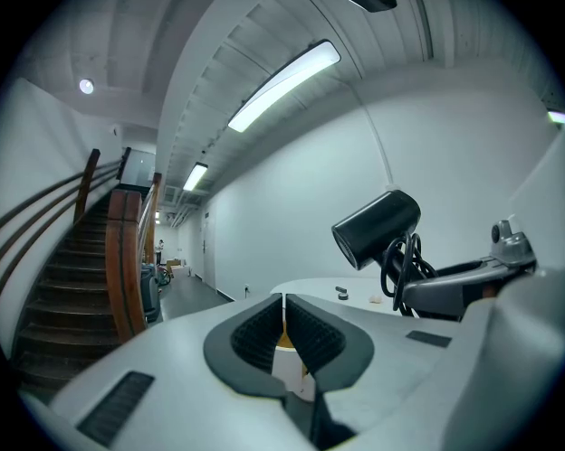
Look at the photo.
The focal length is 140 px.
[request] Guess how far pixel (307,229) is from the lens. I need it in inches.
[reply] Roughly 48.9 in
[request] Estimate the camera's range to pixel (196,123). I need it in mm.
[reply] Roughly 1433 mm
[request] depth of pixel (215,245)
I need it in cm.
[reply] Roughly 280.4 cm
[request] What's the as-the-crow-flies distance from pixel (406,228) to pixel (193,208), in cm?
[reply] Roughly 522.1 cm
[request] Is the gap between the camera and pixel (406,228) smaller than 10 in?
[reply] Yes
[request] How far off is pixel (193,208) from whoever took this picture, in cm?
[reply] Roughly 421.5 cm
